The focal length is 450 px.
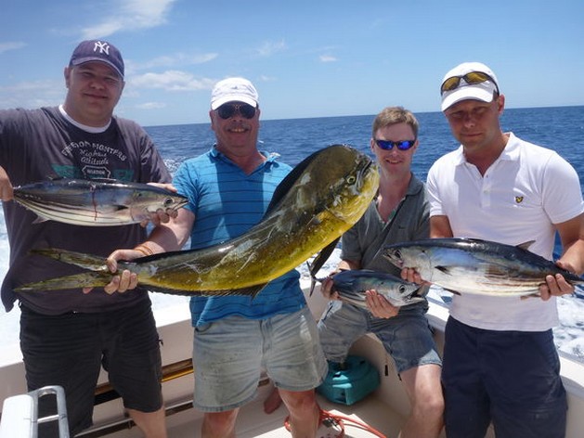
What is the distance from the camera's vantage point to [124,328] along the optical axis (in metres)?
2.65

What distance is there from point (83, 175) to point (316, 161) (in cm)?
138

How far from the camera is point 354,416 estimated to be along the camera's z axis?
11.4 feet

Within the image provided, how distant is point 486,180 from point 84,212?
198 centimetres

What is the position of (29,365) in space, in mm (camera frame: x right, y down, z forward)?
(-1436, 800, 2457)

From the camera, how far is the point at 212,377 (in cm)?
246

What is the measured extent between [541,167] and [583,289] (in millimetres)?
4527

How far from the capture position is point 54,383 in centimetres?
245

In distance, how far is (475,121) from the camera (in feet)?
7.97

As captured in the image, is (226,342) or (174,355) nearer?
(226,342)

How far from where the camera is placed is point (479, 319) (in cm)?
243

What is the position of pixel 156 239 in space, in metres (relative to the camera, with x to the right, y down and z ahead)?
(-0.68, 0.10, 2.25)

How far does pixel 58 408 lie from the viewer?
4.61 ft

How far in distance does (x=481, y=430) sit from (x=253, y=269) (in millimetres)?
1732

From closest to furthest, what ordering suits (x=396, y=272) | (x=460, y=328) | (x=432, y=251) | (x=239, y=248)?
(x=239, y=248) < (x=432, y=251) < (x=460, y=328) < (x=396, y=272)

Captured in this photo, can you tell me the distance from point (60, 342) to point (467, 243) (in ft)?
7.18

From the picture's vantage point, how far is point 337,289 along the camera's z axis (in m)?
2.77

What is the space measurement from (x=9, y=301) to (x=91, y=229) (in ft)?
1.88

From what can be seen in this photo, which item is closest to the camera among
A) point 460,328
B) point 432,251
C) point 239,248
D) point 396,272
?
point 239,248

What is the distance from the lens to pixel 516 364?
7.65ft

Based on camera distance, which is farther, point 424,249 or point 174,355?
point 174,355

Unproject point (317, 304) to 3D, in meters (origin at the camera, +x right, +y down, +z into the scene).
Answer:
(0.22, 0.77, 4.00)

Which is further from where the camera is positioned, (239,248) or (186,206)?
(186,206)
